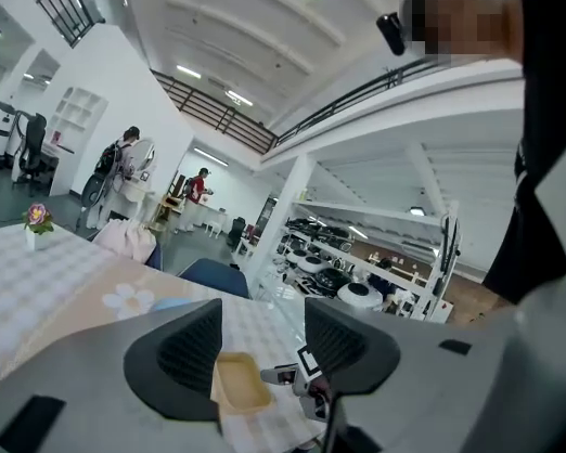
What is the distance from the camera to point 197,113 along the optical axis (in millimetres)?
3609

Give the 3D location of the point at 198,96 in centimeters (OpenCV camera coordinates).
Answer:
(-228.9, -371.5, 351.3)

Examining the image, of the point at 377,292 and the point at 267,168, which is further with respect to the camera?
the point at 267,168

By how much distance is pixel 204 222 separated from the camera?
4.851 metres

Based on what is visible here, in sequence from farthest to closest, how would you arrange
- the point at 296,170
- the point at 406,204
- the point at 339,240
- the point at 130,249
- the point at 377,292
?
the point at 406,204 → the point at 296,170 → the point at 339,240 → the point at 377,292 → the point at 130,249

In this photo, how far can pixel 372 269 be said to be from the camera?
1.096 meters

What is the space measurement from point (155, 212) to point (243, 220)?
3.204 meters

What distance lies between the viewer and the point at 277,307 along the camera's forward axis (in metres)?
1.755

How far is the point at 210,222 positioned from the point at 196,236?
2.496 feet

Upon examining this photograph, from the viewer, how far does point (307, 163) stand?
2488 millimetres

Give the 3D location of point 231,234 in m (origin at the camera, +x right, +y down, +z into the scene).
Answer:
(-1.649, 0.268, 5.073)

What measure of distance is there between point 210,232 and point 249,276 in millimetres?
2867

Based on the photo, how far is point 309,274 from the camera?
1.608 meters

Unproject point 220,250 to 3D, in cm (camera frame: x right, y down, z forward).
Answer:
(-149.5, 60.0, 373.9)

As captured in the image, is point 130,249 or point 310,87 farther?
point 310,87

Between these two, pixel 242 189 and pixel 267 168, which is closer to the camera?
pixel 267 168

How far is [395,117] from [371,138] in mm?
328

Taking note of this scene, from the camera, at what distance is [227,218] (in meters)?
5.304

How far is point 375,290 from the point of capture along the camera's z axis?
4.241ft

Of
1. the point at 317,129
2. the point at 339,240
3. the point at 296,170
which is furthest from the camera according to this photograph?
the point at 296,170

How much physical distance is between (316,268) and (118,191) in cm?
280.9

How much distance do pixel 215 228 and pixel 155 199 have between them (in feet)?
7.965

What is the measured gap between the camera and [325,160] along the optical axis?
9.729 ft
